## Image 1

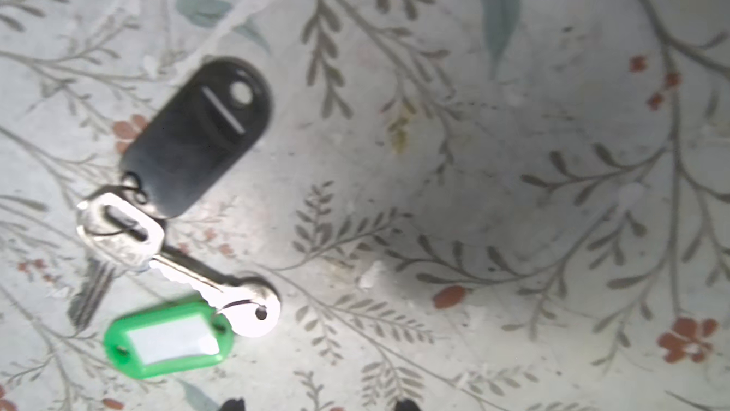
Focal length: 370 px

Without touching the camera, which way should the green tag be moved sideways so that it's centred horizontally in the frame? right
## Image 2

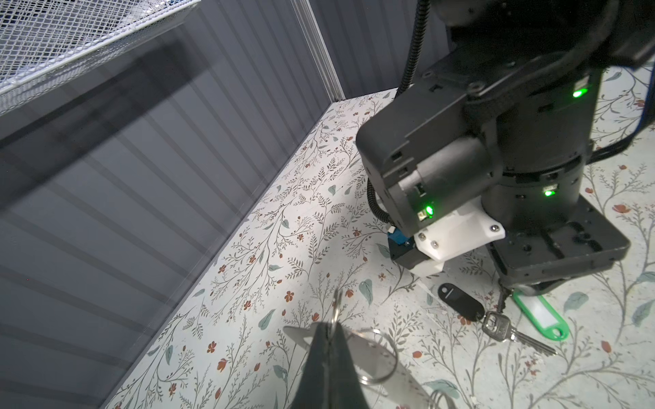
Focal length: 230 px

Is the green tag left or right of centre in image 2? right
